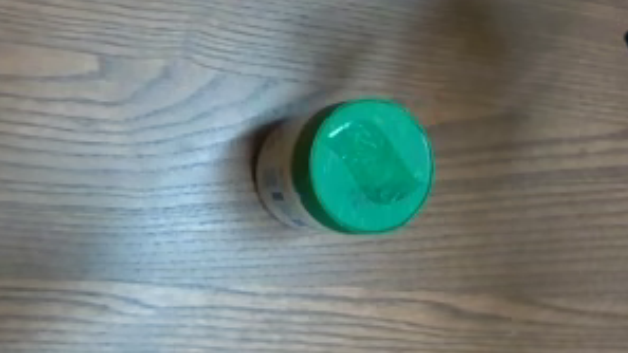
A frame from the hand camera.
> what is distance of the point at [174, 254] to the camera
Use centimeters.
37.8 cm.
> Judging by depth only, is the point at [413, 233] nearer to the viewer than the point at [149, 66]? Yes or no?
No.
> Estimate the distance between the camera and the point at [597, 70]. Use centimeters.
49.2 cm.
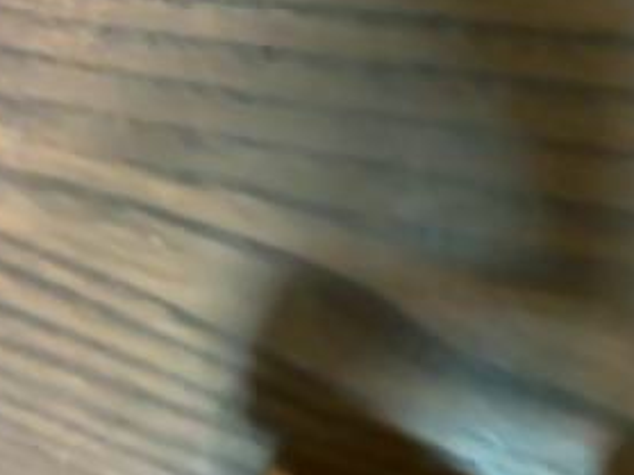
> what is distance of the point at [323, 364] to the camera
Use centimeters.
10.6 cm.
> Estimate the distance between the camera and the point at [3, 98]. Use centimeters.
11.5 cm.
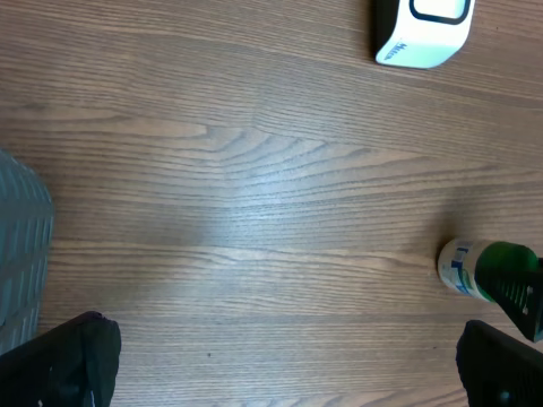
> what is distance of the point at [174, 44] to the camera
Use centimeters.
37.1 cm.
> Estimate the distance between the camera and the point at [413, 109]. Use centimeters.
43.7 cm.
